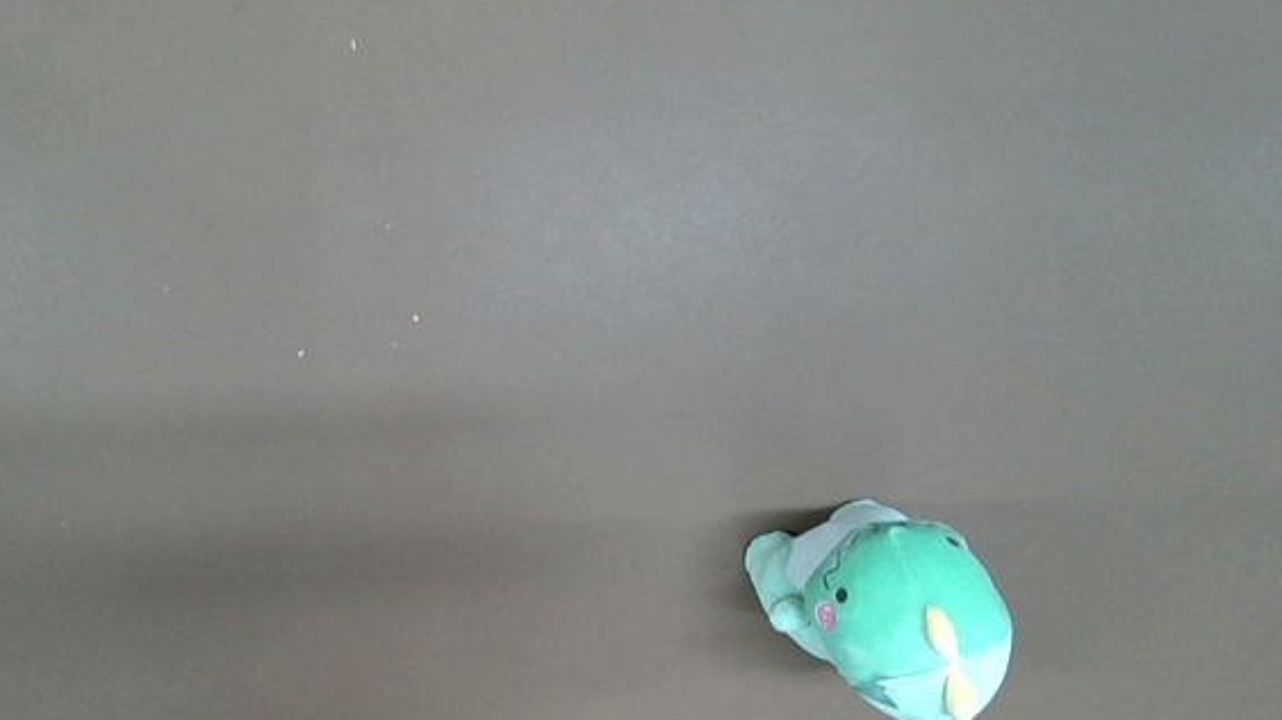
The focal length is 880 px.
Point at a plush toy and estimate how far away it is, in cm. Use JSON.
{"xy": [884, 593], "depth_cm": 46.2}
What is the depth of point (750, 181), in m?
0.589
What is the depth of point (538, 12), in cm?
56.7
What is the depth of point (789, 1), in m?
0.571
